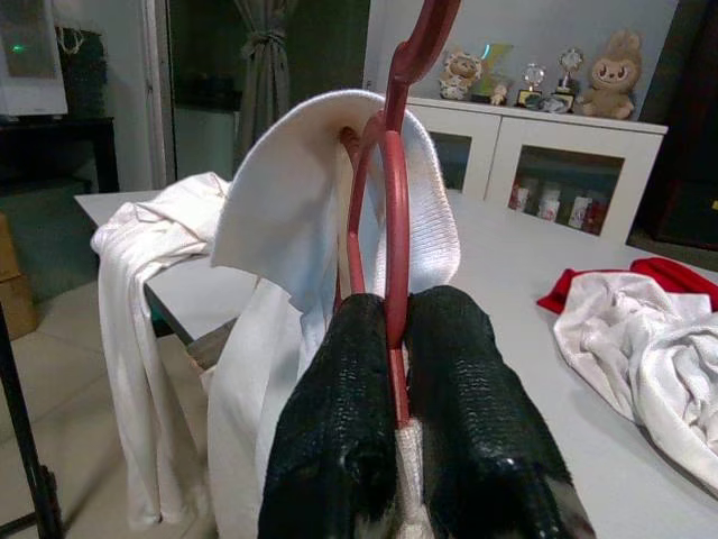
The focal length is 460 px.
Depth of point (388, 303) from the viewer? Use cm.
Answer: 8.9 cm
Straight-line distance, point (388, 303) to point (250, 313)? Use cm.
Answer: 23.6 cm
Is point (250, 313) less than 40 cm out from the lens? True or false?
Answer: true
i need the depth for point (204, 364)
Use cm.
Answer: 34.6 cm
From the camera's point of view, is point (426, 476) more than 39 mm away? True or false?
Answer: true
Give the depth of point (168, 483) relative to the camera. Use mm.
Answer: 659 mm
